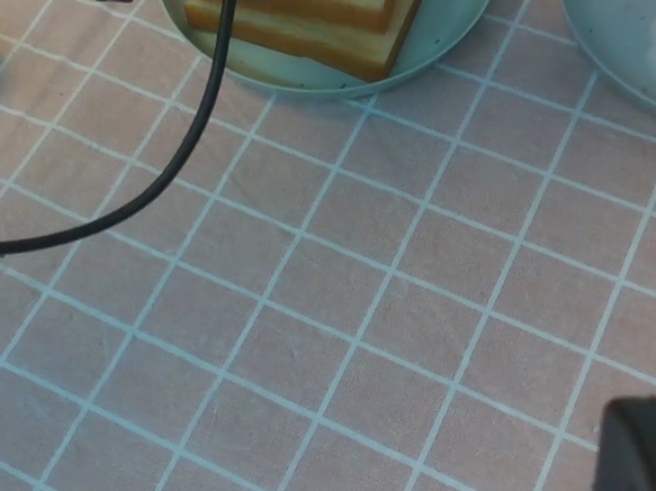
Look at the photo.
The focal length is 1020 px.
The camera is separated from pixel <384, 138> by 51.9 cm.
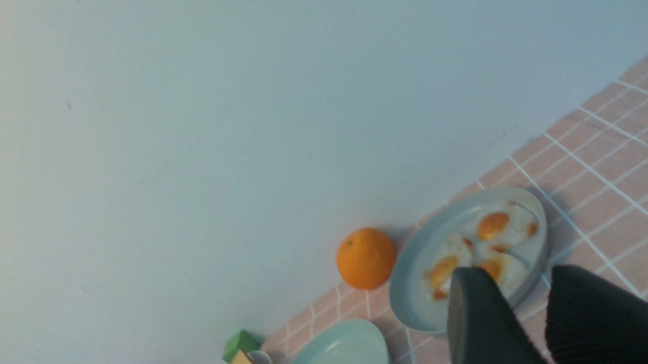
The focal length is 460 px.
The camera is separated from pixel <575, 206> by 43.2 cm.
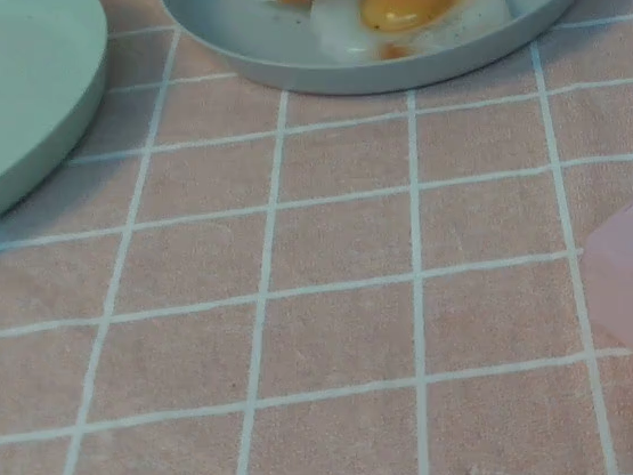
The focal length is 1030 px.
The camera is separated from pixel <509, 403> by 27.6 cm.
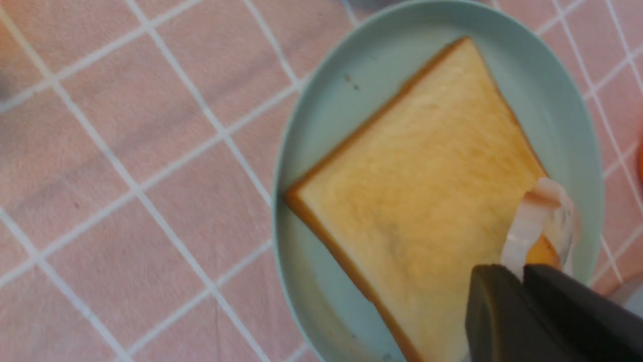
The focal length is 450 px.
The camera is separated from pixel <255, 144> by 20.0 cm.
